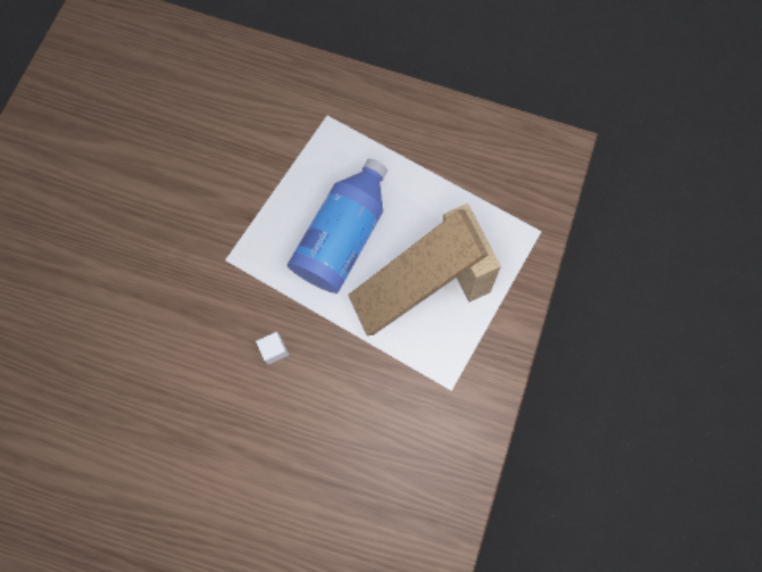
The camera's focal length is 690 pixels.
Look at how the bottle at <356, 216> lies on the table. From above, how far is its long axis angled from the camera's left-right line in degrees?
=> 62
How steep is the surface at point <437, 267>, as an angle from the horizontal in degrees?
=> 42
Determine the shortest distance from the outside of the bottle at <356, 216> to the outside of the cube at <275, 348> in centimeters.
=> 7.5
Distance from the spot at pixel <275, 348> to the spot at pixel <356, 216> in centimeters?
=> 18.3
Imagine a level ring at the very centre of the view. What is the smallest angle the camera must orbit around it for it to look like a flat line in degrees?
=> 74
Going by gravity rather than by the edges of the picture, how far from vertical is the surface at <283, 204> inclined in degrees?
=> 90
